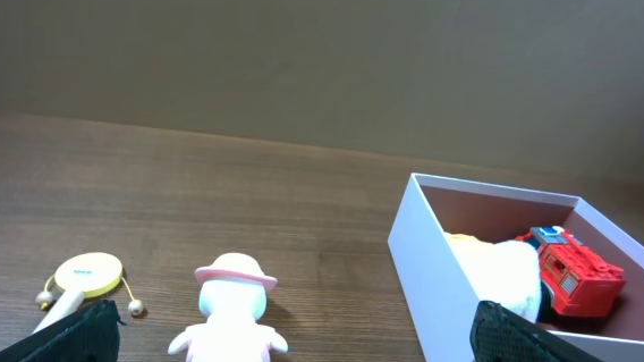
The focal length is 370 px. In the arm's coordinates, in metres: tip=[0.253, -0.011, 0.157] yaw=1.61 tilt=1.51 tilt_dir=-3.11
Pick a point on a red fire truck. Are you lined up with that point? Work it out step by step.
Red fire truck: at (585, 281)
Spot straight below the gripper: below the picture
Error right in the picture: about 0.264 m
Error up in the picture: about 0.164 m
Picture right, in the arm's axes = (cos(yaw), sin(yaw)) = (cos(1.61), sin(1.61)) = (-0.039, 0.999)
Picture up, in the arm's axes = (-sin(yaw), cos(yaw)) = (-0.999, -0.039)
Move = error right * picture right + error up * picture up = 0.264 * (-0.039, 0.999) + 0.164 * (-0.999, -0.039) = (-0.174, 0.257) m
Target = tip + move = (0.253, -0.011) + (-0.174, 0.257) = (0.079, 0.246) m
Distance to move = sqrt((-0.174)^2 + 0.257^2) = 0.310 m
Lined up (within 0.02 m)? 0.310 >= 0.02, so no
